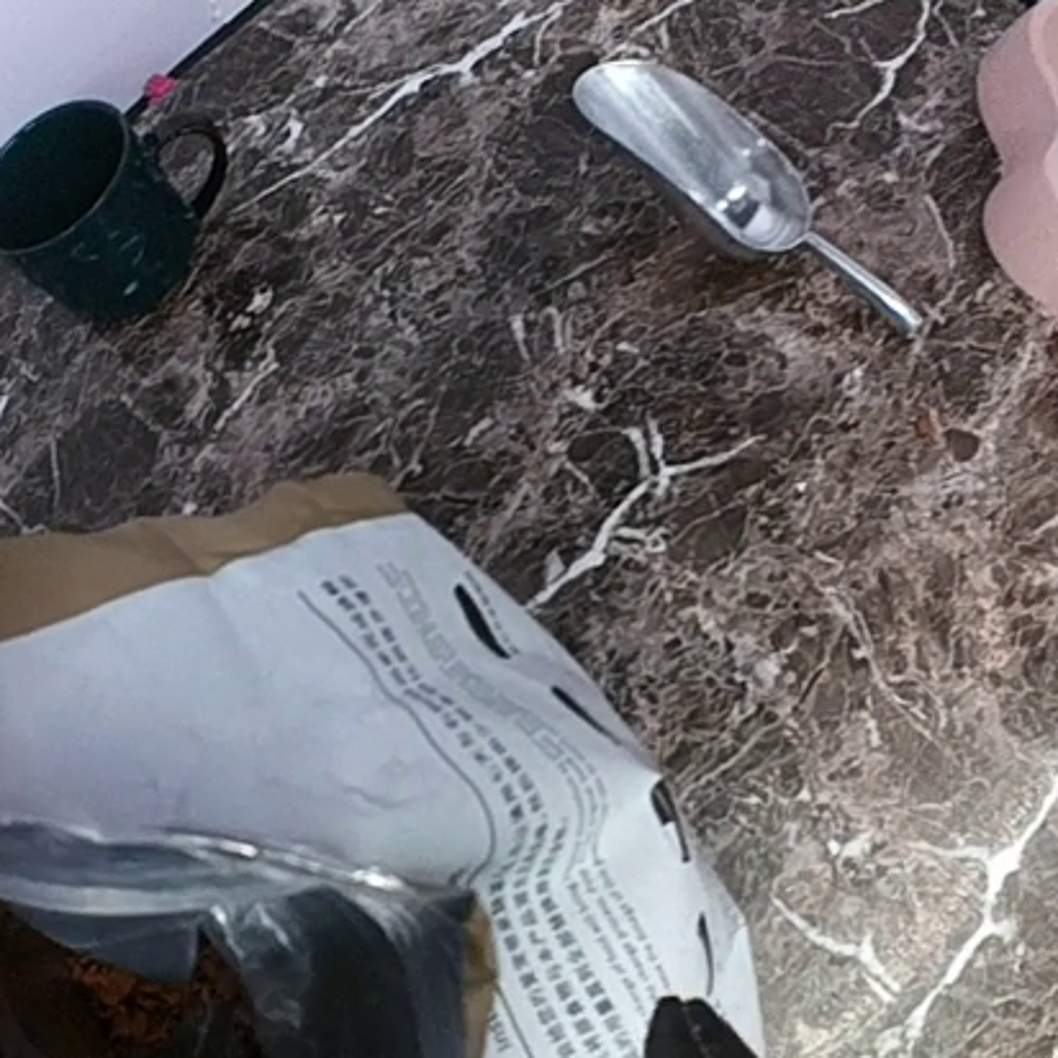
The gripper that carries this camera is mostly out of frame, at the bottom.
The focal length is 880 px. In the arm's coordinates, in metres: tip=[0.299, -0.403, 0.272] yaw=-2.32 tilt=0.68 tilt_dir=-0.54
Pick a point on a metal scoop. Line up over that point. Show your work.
Metal scoop: at (733, 181)
Where the gripper would land: (495, 970)
Gap right in the image ≈ 0.095 m
Gap up in the image ≈ 0.270 m
Image right, in the arm's axes = (cos(yaw), sin(yaw)) = (cos(-2.32), sin(-2.32)) = (-0.681, -0.732)
Image up, in the arm's axes = (-sin(yaw), cos(yaw)) = (0.732, -0.681)
Move = gap right × image right + gap up × image up = 0.095 × (-0.681, -0.732) + 0.270 × (0.732, -0.681) = (0.133, -0.253) m
Target = tip + move = (0.299, -0.403) + (0.133, -0.253) = (0.432, -0.656) m
Length of the move = √(0.133² + (-0.253)²) = 0.286 m
Lined up already (within 0.02 m)? 0.286 ≥ 0.02, so no
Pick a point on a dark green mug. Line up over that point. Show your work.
Dark green mug: at (98, 229)
Where the gripper would land: (495, 970)
Gap right in the image ≈ -0.179 m
Gap up in the image ≈ 0.269 m
Image right, in the arm's axes = (cos(yaw), sin(yaw)) = (cos(-2.32), sin(-2.32)) = (-0.681, -0.732)
Image up, in the arm's axes = (-sin(yaw), cos(yaw)) = (0.732, -0.681)
Move = gap right × image right + gap up × image up = -0.179 × (-0.681, -0.732) + 0.269 × (0.732, -0.681) = (0.319, -0.052) m
Target = tip + move = (0.299, -0.403) + (0.319, -0.052) = (0.618, -0.455) m
Length of the move = √(0.319² + (-0.052)²) = 0.323 m
Lined up already (within 0.02 m)? 0.323 ≥ 0.02, so no
